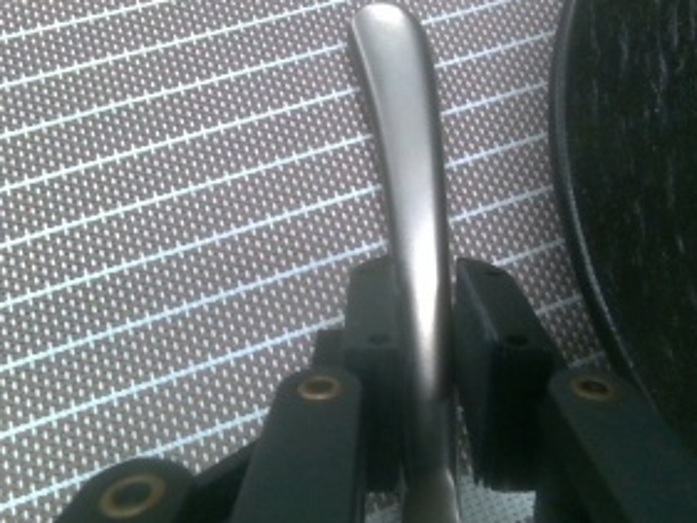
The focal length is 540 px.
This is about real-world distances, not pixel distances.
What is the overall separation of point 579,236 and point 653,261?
0.68 inches

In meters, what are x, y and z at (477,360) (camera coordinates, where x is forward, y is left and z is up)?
(0.077, -0.019, -0.014)

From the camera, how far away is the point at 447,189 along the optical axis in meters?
0.109

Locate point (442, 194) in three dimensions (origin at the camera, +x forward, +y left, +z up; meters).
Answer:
(0.106, -0.019, 0.013)

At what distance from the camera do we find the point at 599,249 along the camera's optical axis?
9.3 centimetres

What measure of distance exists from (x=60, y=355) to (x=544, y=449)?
9.2cm

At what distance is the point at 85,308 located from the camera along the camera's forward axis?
11.2 centimetres

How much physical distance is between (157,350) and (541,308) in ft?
0.262

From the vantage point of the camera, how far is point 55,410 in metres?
0.106

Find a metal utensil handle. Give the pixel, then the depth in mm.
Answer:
(410, 221), 100 mm

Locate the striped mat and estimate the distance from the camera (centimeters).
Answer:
[95, 221], 11.7 centimeters

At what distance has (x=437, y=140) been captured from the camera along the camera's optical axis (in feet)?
0.365

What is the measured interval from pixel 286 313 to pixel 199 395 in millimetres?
23

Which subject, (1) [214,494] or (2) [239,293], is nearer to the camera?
(1) [214,494]

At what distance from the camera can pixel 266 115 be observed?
4.89 inches

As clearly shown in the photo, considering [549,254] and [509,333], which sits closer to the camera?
[509,333]

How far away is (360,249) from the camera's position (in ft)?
0.363

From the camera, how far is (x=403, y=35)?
11.7cm

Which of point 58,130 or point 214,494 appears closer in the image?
point 214,494
